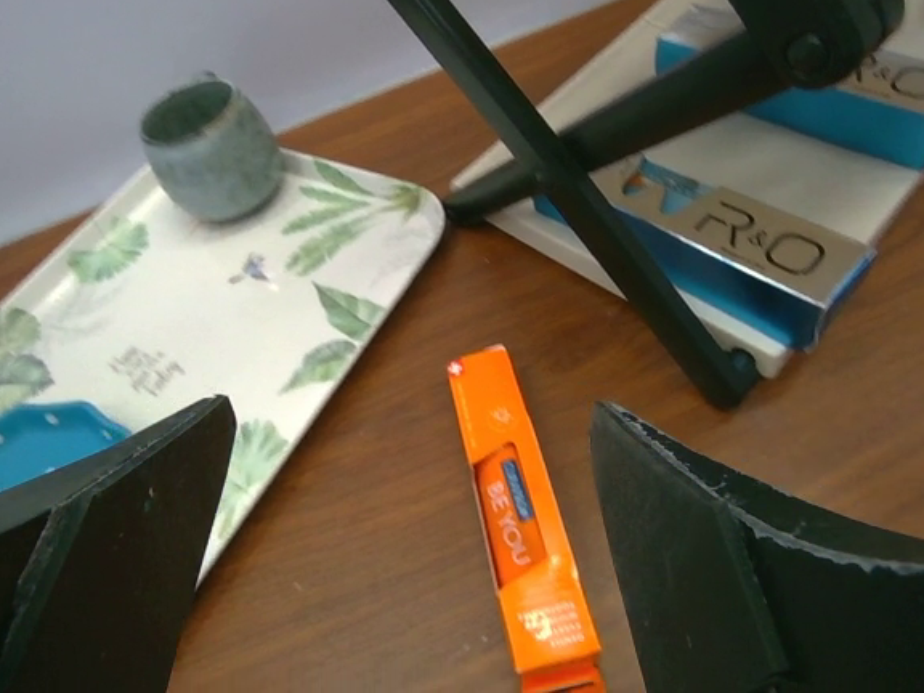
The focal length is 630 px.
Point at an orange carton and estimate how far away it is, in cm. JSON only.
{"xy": [552, 636], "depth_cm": 26.8}
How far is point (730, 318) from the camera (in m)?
0.339
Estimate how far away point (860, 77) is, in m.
0.369
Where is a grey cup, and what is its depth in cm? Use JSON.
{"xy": [214, 156], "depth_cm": 45.0}
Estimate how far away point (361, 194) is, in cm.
49.7
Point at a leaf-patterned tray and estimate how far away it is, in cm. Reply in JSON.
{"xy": [161, 308], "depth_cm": 47.0}
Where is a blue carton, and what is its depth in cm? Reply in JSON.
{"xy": [862, 124], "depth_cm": 37.4}
